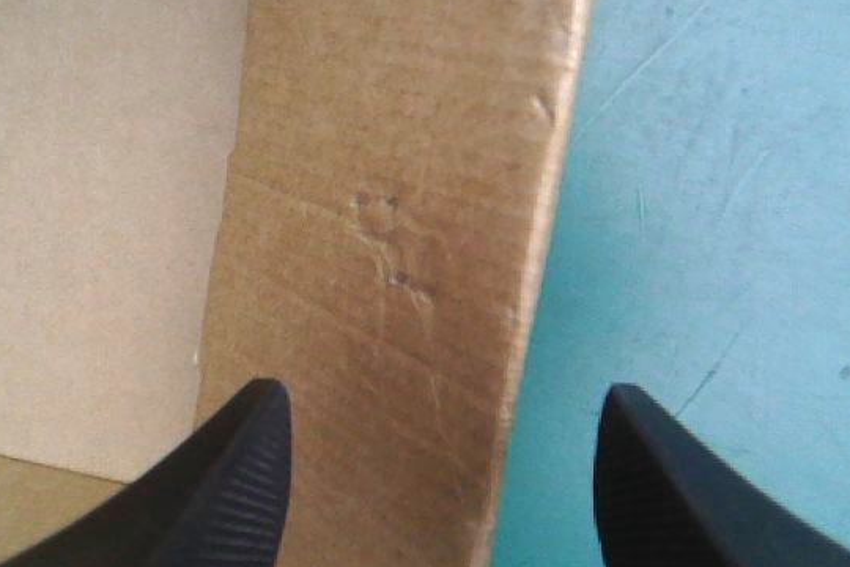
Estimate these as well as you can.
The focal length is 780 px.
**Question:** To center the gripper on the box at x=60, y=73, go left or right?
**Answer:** Confirmed: left.

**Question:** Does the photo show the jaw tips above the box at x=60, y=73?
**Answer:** No.

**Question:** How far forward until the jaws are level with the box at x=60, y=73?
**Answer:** 137mm or so.

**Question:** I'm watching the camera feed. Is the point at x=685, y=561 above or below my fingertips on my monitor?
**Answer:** The point at x=685, y=561 appears below the fingertips in the picture.

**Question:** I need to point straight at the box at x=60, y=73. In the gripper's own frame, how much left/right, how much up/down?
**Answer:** Go 115mm to the left and 34mm up.

